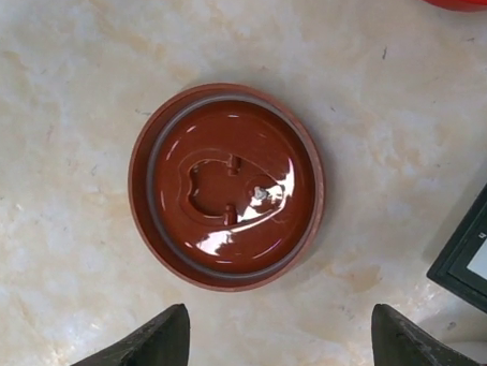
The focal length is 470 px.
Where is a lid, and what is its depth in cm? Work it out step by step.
Position in the image: (224, 171)
Endpoints: (154, 115), (296, 257)
Size in the image = sqrt((296 - 154)^2 + (257 - 115)^2) = 201 px
True size: about 11.4 cm
Depth = focal length * true size / size in the image = 470 * 11.4 / 201 = 26.7 cm
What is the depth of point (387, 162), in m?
0.259
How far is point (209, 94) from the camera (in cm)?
26.0
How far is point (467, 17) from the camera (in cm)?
23.7
